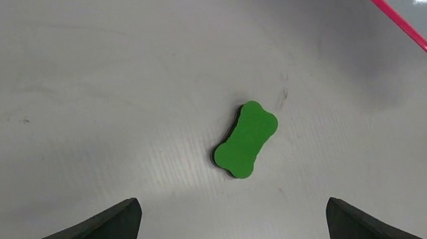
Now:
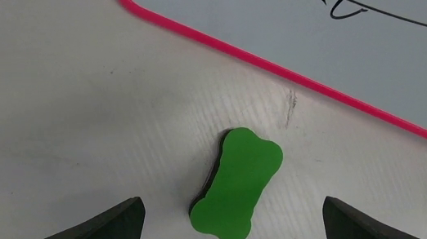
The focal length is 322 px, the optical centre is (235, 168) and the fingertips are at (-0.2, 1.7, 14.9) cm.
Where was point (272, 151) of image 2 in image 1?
[271, 120]
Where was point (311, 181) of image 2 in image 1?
[293, 150]
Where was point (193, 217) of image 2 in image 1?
[216, 155]
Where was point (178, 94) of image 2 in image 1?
[213, 76]
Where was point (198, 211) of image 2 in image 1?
[219, 151]
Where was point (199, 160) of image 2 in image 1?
[221, 121]
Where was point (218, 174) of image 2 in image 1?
[235, 129]
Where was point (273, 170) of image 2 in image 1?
[271, 132]
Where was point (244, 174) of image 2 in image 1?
[252, 131]
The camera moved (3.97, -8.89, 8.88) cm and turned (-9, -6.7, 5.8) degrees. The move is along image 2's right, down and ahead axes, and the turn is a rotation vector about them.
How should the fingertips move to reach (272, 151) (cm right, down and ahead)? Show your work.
Match in image 1: (271, 120)
Lens distortion: small
Without the rotation = (271, 120) rotated by (9, 6.7, -5.8) degrees = (304, 59)
Parallax in y = 59 - 151 = -92 px
Pixels from centre = 59 - 168 = -109 px
Depth = (focal length * move down - pixels from centre * move ahead) / parallax = (322 * (-8.89) - (-109) * 8.88) / (-92) = (-2862.58 - (-967.92)) / (-92) = -1894.66 / (-92) = 20.6 cm
Right of the camera = (x - centre x) * depth / focal length = (272 - 235) * 20.6 / 322 = 2.4 cm
Down from the camera = (y - centre y) * depth / focal length = (151 - 168) * 20.6 / 322 = -1.1 cm
From the fingertips = (right, down, depth) - fingertips = (2.4, -1.1, 20.6) - (-0.2, 1.7, 14.9) = (2.6, -2.8, 5.7) cm
Between the fingers? no
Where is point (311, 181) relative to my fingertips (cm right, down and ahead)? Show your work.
Match in image 1: (293, 150)
Lens distortion: small
Without the rotation = (293, 150) rotated by (9, 6.7, -5.8) degrees = (330, 89)
Parallax in y = 89 - 181 = -92 px
Pixels from centre = 89 - 168 = -79 px
Depth = (focal length * move down - pixels from centre * move ahead) / parallax = (322 * (-8.89) - (-79) * 8.88) / (-92) = (-2862.58 - (-701.52)) / (-92) = -2161.06 / (-92) = 23.5 cm
Right of the camera = (x - centre x) * depth / focal length = (311 - 235) * 23.5 / 322 = 5.5 cm
Down from the camera = (y - centre y) * depth / focal length = (181 - 168) * 23.5 / 322 = 0.9 cm
From the fingertips = (right, down, depth) - fingertips = (5.5, 0.9, 23.5) - (-0.2, 1.7, 14.9) = (5.7, -0.8, 8.6) cm
Between the fingers? no
